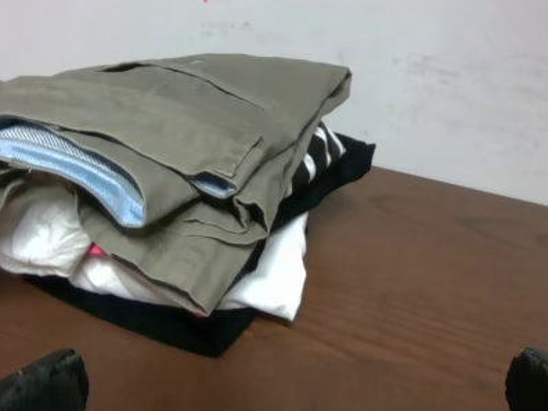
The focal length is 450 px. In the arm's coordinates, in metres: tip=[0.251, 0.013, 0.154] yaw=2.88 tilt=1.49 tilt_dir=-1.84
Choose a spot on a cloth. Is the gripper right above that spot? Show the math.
Cloth: at (194, 116)
Where the gripper would land: below the image
Gap right in the image: about -0.061 m
Gap up in the image: about 0.192 m
Image right, in the arm's axes = (cos(yaw), sin(yaw)) = (cos(2.88), sin(2.88)) = (-0.966, 0.259)
Image up, in the arm's axes = (-sin(yaw), cos(yaw)) = (-0.259, -0.966)
Move = gap right * image right + gap up * image up = -0.061 * (-0.966, 0.259) + 0.192 * (-0.259, -0.966) = (0.009, -0.201) m
Goal = tip + move = (0.251, 0.013) + (0.009, -0.201) = (0.260, -0.188) m
Distance to move = sqrt(0.009^2 + (-0.201)^2) = 0.201 m
Lined up (within 0.02 m)? 0.201 >= 0.02, so no
